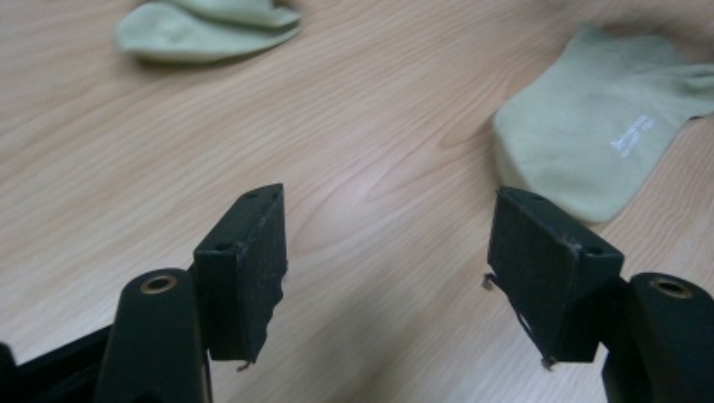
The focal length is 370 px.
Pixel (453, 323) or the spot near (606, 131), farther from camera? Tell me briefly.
the spot near (606, 131)

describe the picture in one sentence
A black two-finger gripper is open over a light wood-grain surface, with two pale green sock-like pieces of fabric lying toward the top left and top right.

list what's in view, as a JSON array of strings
["pale green sock", "pale green sock", "wood-grain tabletop", "black gripper fingers"]

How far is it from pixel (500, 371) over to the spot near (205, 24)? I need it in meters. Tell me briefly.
Around 0.217 metres, point to point.

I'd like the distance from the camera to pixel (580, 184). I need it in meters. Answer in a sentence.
Pixel (580, 184) sits about 0.163 metres away.

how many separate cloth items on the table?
two

